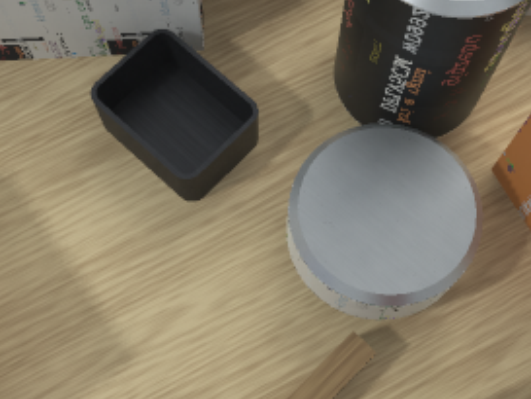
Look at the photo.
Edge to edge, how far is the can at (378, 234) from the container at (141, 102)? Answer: 31 mm
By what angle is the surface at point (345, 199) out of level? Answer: 0 degrees
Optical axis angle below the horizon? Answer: 69 degrees
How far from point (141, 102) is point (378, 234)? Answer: 140 mm
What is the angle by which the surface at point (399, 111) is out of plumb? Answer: 0 degrees
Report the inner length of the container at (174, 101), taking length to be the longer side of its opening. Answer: 63 mm
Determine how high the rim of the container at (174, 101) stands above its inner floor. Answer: 25 mm
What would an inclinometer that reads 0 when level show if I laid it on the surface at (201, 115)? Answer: 0 degrees
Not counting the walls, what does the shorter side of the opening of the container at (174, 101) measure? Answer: 46 mm
